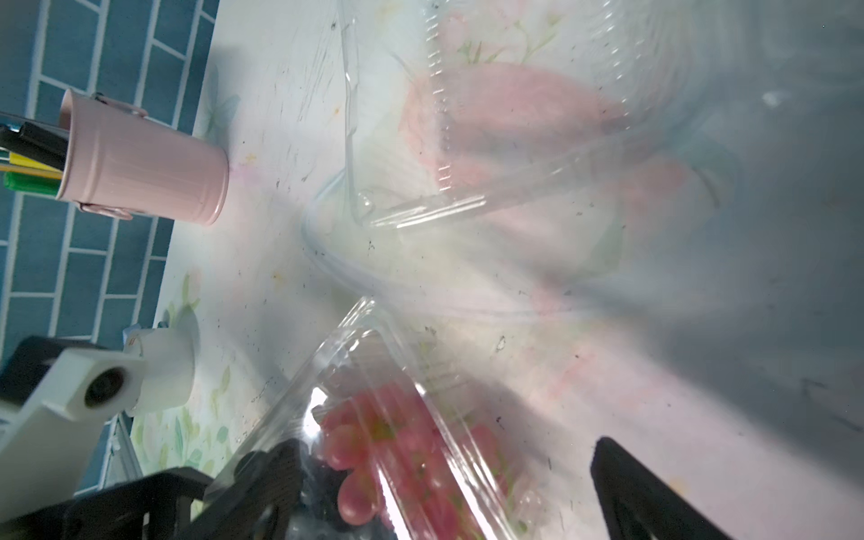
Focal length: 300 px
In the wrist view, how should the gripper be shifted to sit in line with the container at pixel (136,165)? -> 28.1 cm to the left; 4.9 cm up.
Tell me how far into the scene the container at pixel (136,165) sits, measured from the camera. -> ~28.4 cm.
